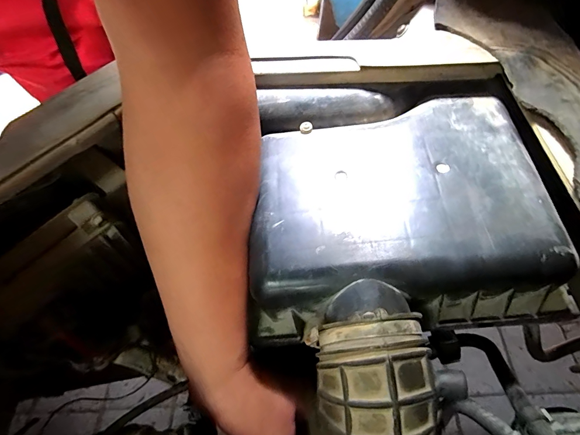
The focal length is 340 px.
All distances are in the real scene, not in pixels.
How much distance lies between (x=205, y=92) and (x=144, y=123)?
1.83 inches

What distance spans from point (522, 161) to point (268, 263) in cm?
21.1

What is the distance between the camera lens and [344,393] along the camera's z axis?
19.8 cm

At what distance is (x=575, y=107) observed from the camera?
0.24 meters

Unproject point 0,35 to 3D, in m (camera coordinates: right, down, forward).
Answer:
(-0.364, -0.230, 0.454)

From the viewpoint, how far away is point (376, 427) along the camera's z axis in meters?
0.19

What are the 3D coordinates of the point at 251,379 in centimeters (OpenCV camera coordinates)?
(-2.9, 12.5, 26.5)

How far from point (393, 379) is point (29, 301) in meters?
0.27

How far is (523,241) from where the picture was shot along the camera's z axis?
0.22 metres

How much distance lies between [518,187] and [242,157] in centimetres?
20.4

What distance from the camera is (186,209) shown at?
22.7 cm

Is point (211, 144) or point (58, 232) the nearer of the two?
point (211, 144)

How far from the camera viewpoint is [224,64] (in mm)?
206

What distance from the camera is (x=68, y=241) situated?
27.9 centimetres

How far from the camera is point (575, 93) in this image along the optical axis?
0.24m

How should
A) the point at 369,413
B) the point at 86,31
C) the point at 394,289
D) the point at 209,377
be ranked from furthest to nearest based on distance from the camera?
the point at 86,31, the point at 209,377, the point at 394,289, the point at 369,413

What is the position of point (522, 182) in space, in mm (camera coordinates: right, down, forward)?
(175, -27, 243)

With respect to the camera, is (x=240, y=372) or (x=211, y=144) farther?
(x=240, y=372)

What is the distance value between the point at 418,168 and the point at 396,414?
0.557 ft

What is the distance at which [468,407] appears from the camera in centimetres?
26.7

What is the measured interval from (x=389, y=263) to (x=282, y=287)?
0.242ft

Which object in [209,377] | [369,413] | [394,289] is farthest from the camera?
[209,377]

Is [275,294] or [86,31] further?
[86,31]
